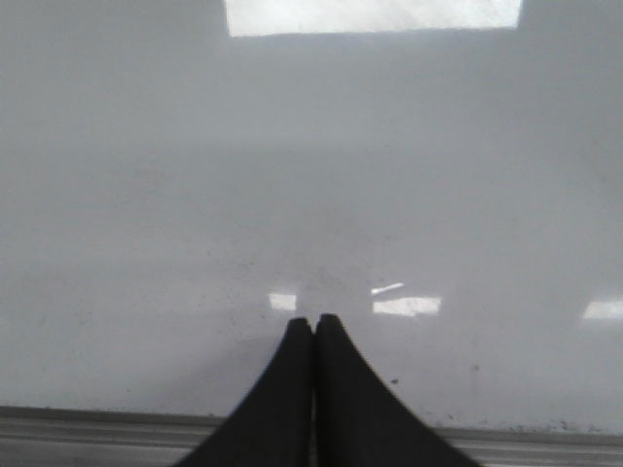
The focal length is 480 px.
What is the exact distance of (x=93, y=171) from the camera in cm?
14.5

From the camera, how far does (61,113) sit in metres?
0.148

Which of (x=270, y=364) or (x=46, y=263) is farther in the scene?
(x=46, y=263)

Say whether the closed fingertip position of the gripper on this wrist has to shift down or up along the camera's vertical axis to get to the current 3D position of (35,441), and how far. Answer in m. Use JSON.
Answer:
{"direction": "down", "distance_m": 0.028}

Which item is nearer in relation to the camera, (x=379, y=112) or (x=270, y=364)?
(x=270, y=364)

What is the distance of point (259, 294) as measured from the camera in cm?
14.3

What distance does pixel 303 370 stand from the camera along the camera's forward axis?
0.286 ft

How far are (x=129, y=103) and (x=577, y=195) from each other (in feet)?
0.461

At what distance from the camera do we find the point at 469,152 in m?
0.148

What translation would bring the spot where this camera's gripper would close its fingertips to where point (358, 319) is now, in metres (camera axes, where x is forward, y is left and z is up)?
(0.024, -0.012, 0.003)

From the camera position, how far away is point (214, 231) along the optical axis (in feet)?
0.474

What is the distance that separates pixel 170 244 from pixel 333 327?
0.064 m

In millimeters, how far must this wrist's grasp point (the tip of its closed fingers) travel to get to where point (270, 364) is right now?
29

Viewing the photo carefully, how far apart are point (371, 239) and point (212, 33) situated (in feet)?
0.272

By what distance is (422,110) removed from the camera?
15.1 cm

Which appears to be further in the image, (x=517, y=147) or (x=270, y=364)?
(x=517, y=147)

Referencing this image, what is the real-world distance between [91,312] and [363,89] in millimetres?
108

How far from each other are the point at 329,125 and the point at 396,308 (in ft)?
0.197

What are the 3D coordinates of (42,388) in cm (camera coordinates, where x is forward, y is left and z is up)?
(14.0, 8.0, -4.8)

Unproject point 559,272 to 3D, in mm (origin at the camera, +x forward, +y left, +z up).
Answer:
(144, -73, -15)

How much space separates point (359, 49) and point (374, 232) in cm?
6.0

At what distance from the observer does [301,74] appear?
153 mm

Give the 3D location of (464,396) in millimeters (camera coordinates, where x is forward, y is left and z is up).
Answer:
(136, -42, -49)

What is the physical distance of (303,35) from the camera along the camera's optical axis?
0.506ft

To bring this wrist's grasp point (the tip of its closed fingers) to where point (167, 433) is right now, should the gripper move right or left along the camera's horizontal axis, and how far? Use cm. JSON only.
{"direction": "left", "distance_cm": 4.2}
